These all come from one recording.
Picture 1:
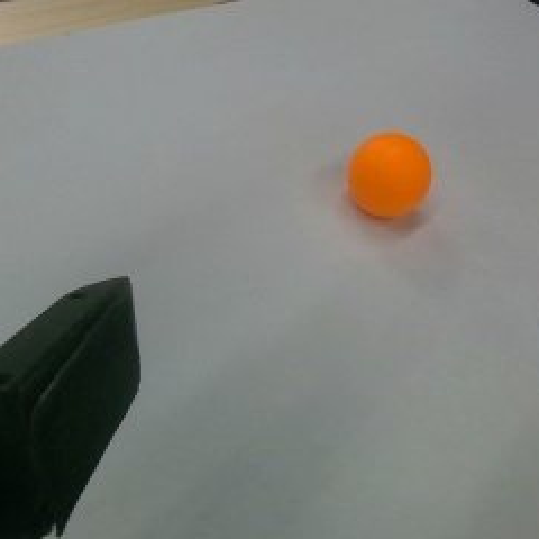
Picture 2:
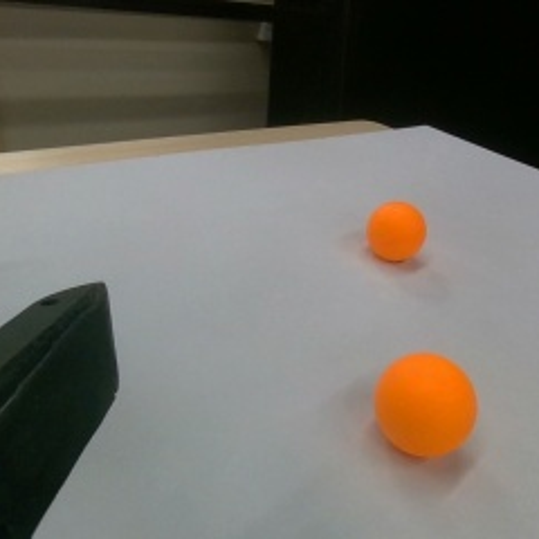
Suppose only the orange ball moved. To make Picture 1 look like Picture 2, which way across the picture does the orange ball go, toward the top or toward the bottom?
toward the bottom
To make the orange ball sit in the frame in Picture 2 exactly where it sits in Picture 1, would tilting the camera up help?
no
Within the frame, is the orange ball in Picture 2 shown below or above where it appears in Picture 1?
below
